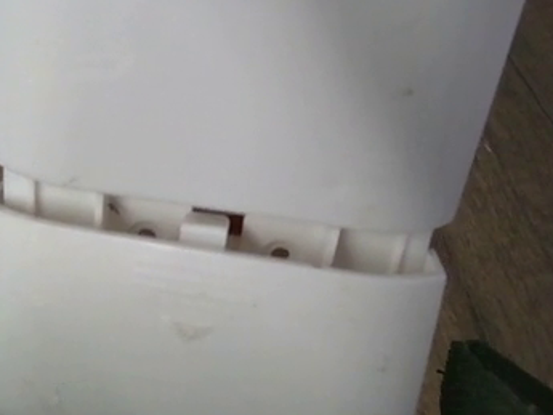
Question: Please identify which of the point at column 462, row 378 and the point at column 77, row 61 is nearest the camera.
Answer: the point at column 77, row 61

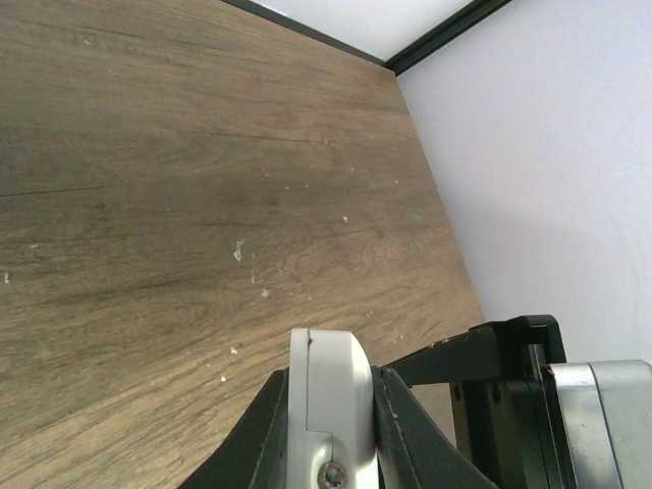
Question: Please identify which of the point at column 512, row 40 and the point at column 204, row 204 is nearest the camera.
Answer: the point at column 204, row 204

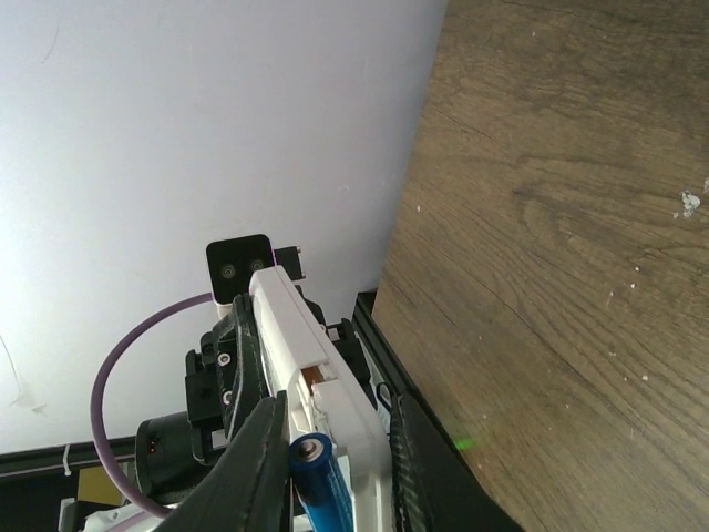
Question: Please identify which of the point at column 390, row 459 and the point at column 641, row 480 is nearest the camera.
Answer: the point at column 390, row 459

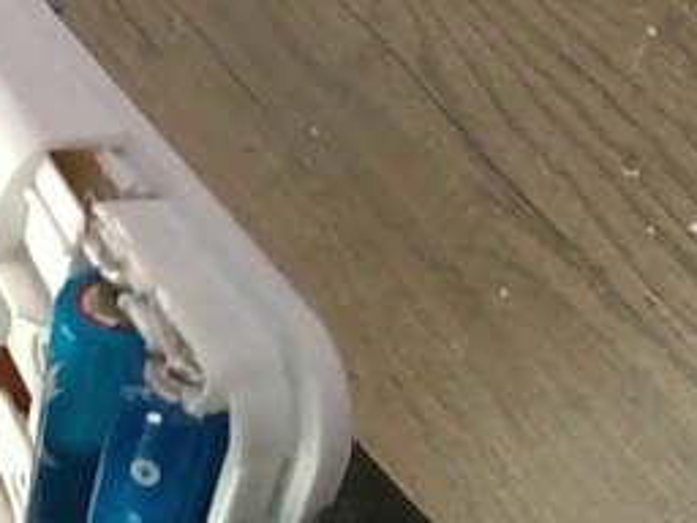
Question: Please identify which of the point at column 687, row 320 and the point at column 172, row 39 is nearest the camera.
Answer: the point at column 687, row 320

